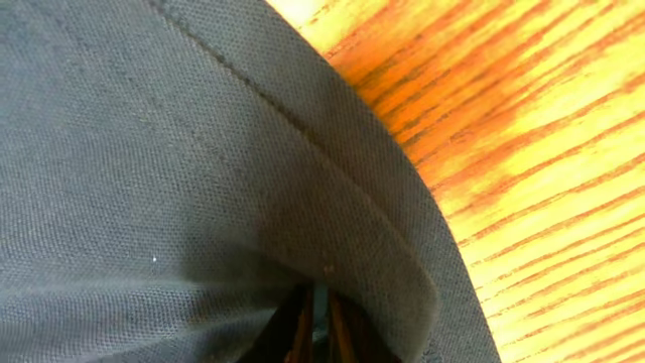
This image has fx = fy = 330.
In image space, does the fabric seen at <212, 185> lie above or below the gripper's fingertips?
above
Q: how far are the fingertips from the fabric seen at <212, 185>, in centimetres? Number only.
4.5
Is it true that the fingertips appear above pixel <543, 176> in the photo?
no
